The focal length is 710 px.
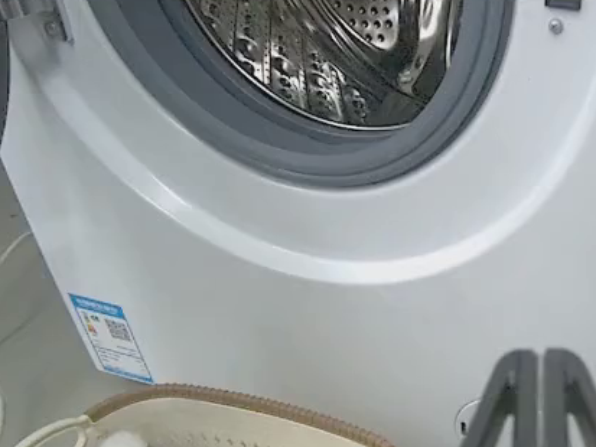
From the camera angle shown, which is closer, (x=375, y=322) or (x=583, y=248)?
(x=583, y=248)

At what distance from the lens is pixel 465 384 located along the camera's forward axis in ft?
1.949

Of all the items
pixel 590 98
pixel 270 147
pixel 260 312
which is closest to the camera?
pixel 590 98

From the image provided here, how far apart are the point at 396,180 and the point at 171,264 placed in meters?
0.252

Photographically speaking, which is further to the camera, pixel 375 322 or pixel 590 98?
pixel 375 322

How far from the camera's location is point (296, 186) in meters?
0.611

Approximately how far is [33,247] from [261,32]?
616mm

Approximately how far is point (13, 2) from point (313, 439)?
0.399 m

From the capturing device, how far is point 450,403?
0.615 m

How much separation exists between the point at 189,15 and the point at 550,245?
368 millimetres

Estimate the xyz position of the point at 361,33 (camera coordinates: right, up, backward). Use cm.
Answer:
(7.8, 22.8, -90.5)

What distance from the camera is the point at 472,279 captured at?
0.534m

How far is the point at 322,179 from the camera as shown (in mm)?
590

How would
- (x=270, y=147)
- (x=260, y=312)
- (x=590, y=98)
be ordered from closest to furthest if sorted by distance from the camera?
(x=590, y=98) < (x=270, y=147) < (x=260, y=312)

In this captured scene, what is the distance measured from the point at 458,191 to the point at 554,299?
4.27 inches

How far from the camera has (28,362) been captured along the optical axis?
3.192 feet

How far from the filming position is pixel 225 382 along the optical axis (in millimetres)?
767

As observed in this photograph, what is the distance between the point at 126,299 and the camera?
77.5 cm

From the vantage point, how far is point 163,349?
0.790 m

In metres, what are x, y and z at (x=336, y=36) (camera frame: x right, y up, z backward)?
(0.048, 0.215, -0.879)

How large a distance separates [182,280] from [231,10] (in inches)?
9.83

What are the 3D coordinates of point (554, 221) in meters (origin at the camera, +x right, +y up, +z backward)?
(0.172, 0.005, -0.470)

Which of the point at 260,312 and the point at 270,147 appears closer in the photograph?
the point at 270,147
